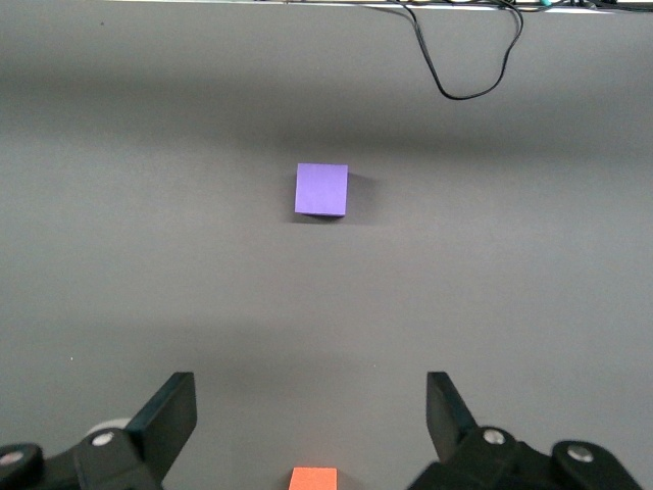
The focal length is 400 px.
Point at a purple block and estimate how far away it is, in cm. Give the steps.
Location: (320, 194)
Edge pixels: (296, 187), (346, 190)
Size in the image = sqrt((346 - 296)^2 + (190 - 187)^2) = 50 px
Actual size: about 5.9 cm
Distance = focal length * actual size / size in the image = 400 * 5.9 / 50 = 47.2 cm
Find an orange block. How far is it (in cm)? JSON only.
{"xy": [316, 475], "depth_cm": 52.9}
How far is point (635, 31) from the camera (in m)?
0.505
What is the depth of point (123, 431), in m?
0.115
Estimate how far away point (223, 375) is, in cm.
54.8
